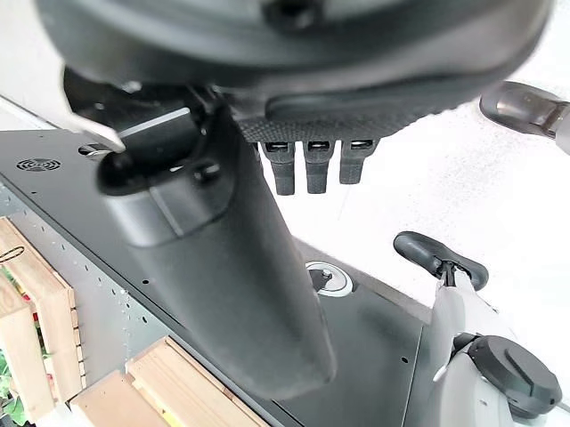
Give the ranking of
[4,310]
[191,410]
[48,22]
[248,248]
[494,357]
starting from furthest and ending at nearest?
[4,310] → [191,410] → [494,357] → [248,248] → [48,22]

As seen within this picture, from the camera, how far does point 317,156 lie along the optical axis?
0.518 feet

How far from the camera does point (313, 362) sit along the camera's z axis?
8.5 centimetres

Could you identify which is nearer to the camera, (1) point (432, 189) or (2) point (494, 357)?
(2) point (494, 357)

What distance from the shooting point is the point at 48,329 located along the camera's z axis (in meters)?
0.591

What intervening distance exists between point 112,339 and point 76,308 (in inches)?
6.11

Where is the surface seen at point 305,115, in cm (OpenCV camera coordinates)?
(0.5, -2.5, 6.3)

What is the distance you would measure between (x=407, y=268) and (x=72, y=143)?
48.91 inches

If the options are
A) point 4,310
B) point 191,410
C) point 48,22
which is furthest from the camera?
point 4,310

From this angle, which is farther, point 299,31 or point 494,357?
point 494,357

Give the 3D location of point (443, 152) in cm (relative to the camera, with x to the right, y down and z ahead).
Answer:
(32.4, -14.1, 54.8)

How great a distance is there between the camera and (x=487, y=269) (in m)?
0.567

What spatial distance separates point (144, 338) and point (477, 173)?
70.2 cm

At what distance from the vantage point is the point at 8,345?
0.533m

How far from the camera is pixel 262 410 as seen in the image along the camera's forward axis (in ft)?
1.183

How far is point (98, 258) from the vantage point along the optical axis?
20.82 inches

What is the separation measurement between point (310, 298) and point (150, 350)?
43.0cm

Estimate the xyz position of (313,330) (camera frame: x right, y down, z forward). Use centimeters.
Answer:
(0.9, 3.5, 8.5)

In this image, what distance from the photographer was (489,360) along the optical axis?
0.887 feet

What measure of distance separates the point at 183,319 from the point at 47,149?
3.951 ft

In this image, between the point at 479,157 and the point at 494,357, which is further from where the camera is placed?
the point at 479,157

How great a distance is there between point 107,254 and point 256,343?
590 millimetres

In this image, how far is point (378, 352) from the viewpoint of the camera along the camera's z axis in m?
0.501
